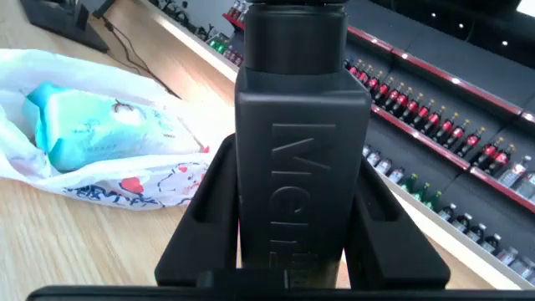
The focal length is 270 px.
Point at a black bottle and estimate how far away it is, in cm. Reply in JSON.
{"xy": [298, 172], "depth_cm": 7.6}
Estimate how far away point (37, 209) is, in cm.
23.9
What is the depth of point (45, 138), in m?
0.263
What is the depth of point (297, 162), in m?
0.075
